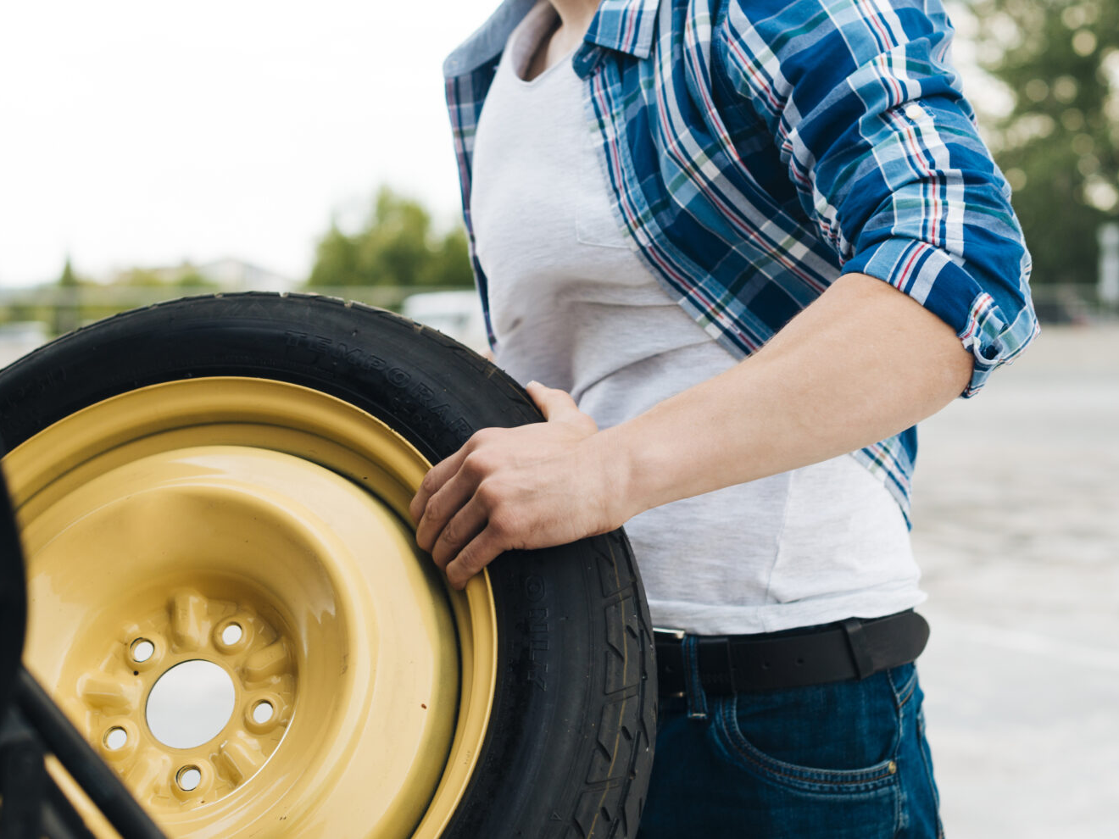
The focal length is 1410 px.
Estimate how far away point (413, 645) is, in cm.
109.7
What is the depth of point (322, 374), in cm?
116.1
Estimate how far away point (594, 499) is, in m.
1.034
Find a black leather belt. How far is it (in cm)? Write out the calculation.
Pixel: (793, 655)
Endpoints: (658, 670), (926, 640)
Apparent size = √((926 − 658)² + (670 − 640)²) = 270 px
Real size ≈ 24.7 cm
Distance = focal length × real size / apparent size = 1410 × 24.7 / 270 = 129.0 cm
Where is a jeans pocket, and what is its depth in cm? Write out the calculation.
Pixel: (815, 736)
Endpoints: (715, 732), (899, 739)
Apparent size = √((899 − 715)² + (739 − 732)²) = 184 px
Real size ≈ 16.9 cm
Distance = focal length × real size / apparent size = 1410 × 16.9 / 184 = 129.5 cm
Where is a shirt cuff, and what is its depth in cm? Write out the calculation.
Pixel: (955, 301)
Endpoints: (871, 244), (1024, 348)
Apparent size = √((1024 − 871)² + (348 − 244)²) = 185 px
Real size ≈ 13.2 cm
Distance = focal length × real size / apparent size = 1410 × 13.2 / 185 = 100.6 cm
